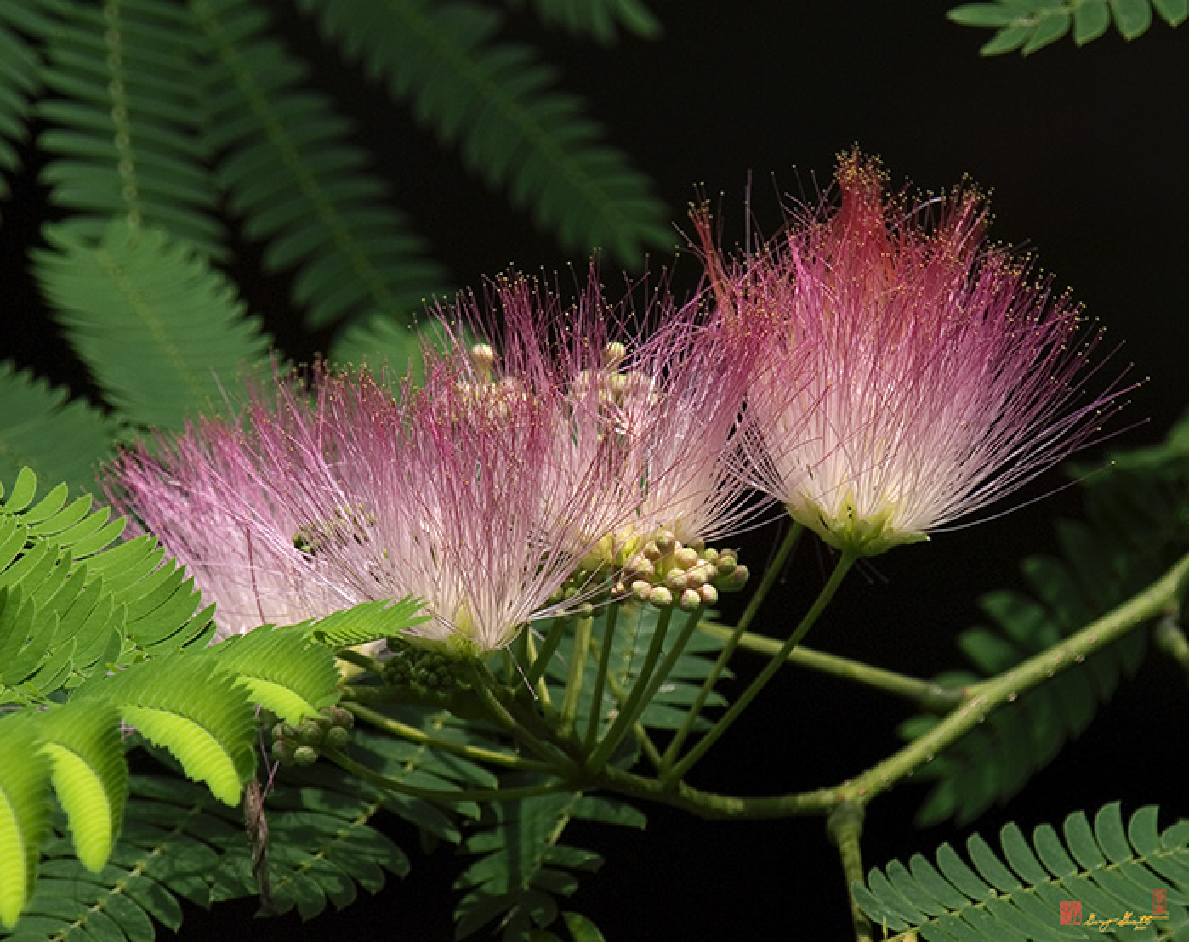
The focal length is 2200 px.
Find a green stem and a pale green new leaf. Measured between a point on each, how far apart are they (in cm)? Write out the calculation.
Green stem: at (851, 670), depth ~ 28.9 cm
Pale green new leaf: at (187, 716), depth ~ 18.9 cm
Gap across the image ~ 6.9 cm
Depth gap = 28.9 - 18.9 = 10.0 cm
Distance = sqrt(gap across the image**2 + depth gap**2) = sqrt(6.9**2 + 10.0**2) = 12.1 cm
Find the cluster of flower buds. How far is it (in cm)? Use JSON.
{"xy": [681, 573], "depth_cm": 22.9}
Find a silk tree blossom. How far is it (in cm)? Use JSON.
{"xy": [368, 507], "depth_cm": 22.9}
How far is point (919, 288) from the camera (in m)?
0.231
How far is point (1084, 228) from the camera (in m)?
0.430
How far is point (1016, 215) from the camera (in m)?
0.425
